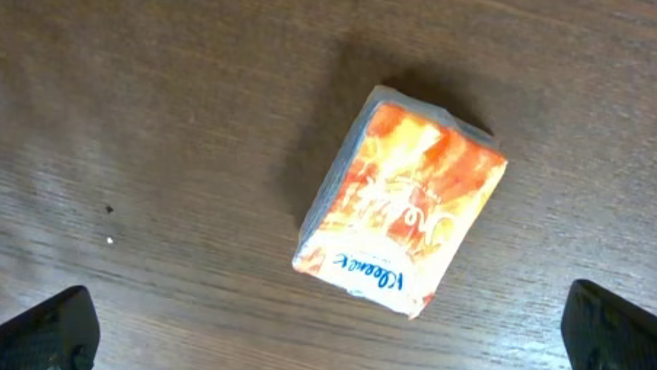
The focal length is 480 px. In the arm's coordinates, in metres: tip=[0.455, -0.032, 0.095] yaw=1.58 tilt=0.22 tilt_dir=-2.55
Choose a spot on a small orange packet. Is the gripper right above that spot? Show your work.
Small orange packet: pixel (414, 175)
Where the gripper would land: (356, 179)
Error right in the image ≈ 0.020 m
Error up in the image ≈ 0.003 m
Image right, in the arm's axes = (cos(yaw), sin(yaw)) = (cos(1.58), sin(1.58)) = (-0.009, 1.000)
Image up, in the arm's axes = (-sin(yaw), cos(yaw)) = (-1.000, -0.009)
Move = error right · image right + error up · image up = 0.020 · (-0.009, 1.000) + 0.003 · (-1.000, -0.009) = (-0.003, 0.020) m
New position = tip + move = (0.455, -0.032) + (-0.003, 0.020) = (0.452, -0.012) m
Length of the move = √((-0.003)² + 0.020²) = 0.02022 m
Lined up (within 0.02 m)? 0.02022 ≥ 0.02, so no
